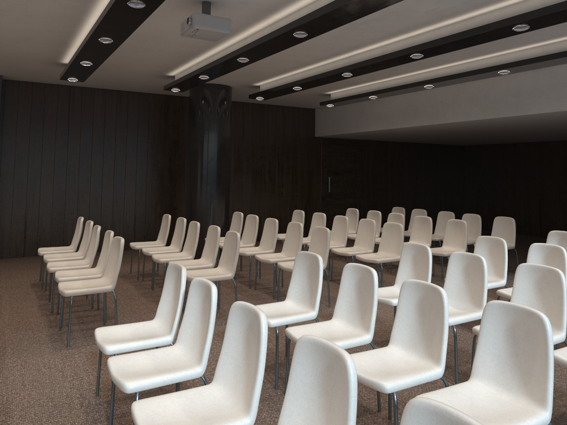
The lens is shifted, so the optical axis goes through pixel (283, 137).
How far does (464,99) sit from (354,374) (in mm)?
7183

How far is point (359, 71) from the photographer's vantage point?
21.4 feet

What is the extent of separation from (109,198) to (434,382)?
7.37 m

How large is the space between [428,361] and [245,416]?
120 cm

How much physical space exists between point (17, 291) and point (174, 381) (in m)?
4.64

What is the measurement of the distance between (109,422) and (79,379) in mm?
930

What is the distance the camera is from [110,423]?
2.82 m

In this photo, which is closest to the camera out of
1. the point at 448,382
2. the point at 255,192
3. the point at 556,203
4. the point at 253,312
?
the point at 253,312

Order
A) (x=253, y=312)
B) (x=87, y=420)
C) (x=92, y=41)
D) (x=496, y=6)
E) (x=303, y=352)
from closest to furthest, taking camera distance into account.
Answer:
1. (x=303, y=352)
2. (x=253, y=312)
3. (x=87, y=420)
4. (x=496, y=6)
5. (x=92, y=41)

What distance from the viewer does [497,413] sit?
7.32 ft

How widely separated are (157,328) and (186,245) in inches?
124

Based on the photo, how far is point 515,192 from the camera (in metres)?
13.2

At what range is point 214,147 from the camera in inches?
343

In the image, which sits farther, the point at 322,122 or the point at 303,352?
the point at 322,122

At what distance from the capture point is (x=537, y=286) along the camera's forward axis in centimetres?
359

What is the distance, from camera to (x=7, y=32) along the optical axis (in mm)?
5685

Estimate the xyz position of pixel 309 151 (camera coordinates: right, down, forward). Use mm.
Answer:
(628, 349, 11845)

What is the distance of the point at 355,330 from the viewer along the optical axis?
3.36m

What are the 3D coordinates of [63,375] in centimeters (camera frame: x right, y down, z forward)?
(-166, 180, 367)

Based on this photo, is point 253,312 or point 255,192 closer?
point 253,312

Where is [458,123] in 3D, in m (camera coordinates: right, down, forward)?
(3.08, -0.24, 8.53)

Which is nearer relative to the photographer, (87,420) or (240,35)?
(87,420)

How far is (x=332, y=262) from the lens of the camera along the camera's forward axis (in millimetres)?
7036
